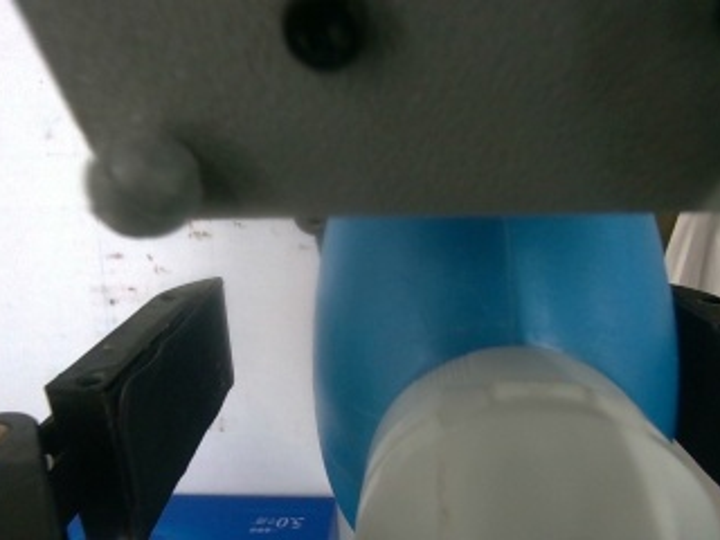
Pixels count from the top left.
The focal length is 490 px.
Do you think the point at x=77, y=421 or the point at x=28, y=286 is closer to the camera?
The point at x=77, y=421

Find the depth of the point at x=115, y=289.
33.5 centimetres

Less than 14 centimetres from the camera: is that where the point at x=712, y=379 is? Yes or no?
Yes

